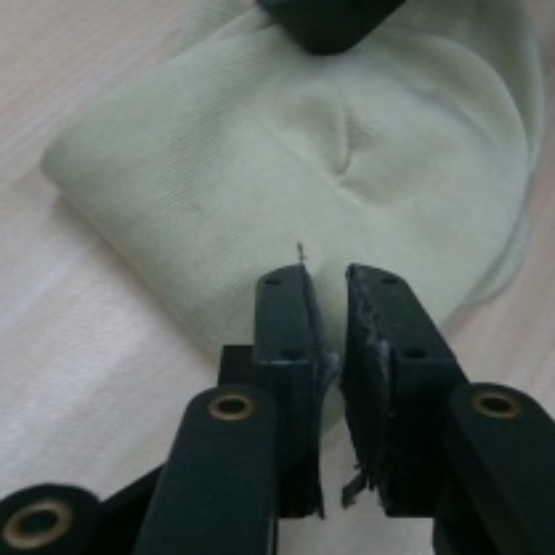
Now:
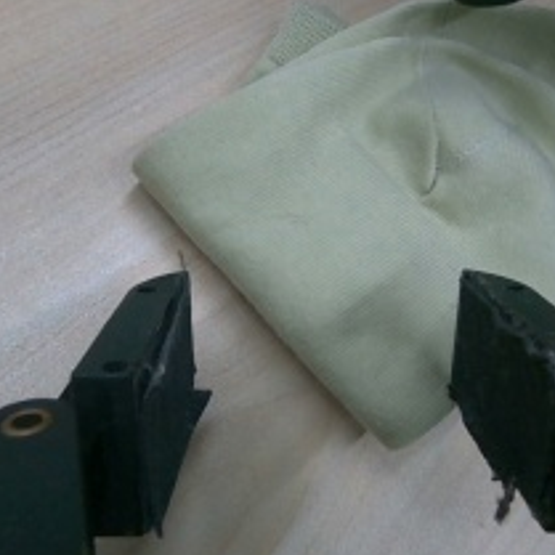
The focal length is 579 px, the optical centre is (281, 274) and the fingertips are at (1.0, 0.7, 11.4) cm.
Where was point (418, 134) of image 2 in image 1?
[326, 112]
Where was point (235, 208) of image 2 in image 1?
[138, 204]
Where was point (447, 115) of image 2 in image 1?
[354, 90]
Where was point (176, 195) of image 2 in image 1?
[82, 195]
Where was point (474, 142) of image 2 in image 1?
[382, 115]
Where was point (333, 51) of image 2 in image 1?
[235, 35]
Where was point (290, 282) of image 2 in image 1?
[196, 283]
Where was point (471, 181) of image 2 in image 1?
[383, 156]
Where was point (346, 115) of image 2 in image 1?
[252, 99]
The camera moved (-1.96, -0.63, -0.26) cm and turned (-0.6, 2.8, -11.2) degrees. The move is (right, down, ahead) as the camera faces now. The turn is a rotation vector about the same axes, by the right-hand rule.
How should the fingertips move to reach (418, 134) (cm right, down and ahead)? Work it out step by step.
Same point in image 1: (326, 112)
Lens distortion: small
Corrected for the turn = (326, 112) rotated by (0.6, -2.8, 11.2) degrees = (329, 115)
Disparity in x = 329 - 418 = -89 px
Pixels from centre = 329 - 281 = 48 px
Depth = (focal length * move right - pixels from centre * move ahead) / disparity = (579 * (-1.96) - 48 * (-0.26)) / (-89) = (-1134.84 - (-12.48)) / (-89) = -1122.36 / (-89) = 12.6 cm
Right of the camera = (x - centre x) * depth / focal length = (418 - 281) * 12.6 / 579 = 3.0 cm
Down from the camera = (y - centre y) * depth / focal length = (134 - 274) * 12.6 / 579 = -3.0 cm
From the fingertips = (right, down, depth) - fingertips = (3.0, -3.0, 12.6) - (1.0, 0.7, 11.4) = (2.0, -3.7, 1.2) cm
Between the fingers? no
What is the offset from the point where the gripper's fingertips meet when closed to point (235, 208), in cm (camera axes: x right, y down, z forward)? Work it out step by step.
Same point in image 1: (138, 204)
Lens distortion: small
Corrected for the turn = (138, 204) rotated by (0.6, -2.8, 11.2) degrees = (125, 167)
Disparity in x = 125 - 235 = -110 px
Pixels from centre = 125 - 281 = -156 px
Depth = (focal length * move right - pixels from centre * move ahead) / disparity = (579 * (-1.96) - (-156) * (-0.26)) / (-110) = (-1134.84 - 40.56) / (-110) = -1175.4 / (-110) = 10.7 cm
Right of the camera = (x - centre x) * depth / focal length = (235 - 281) * 10.7 / 579 = -0.9 cm
Down from the camera = (y - centre y) * depth / focal length = (208 - 274) * 10.7 / 579 = -1.2 cm
From the fingertips = (right, down, depth) - fingertips = (-0.9, -1.2, 10.7) - (1.0, 0.7, 11.4) = (-1.9, -1.9, -0.7) cm
Between the fingers? no
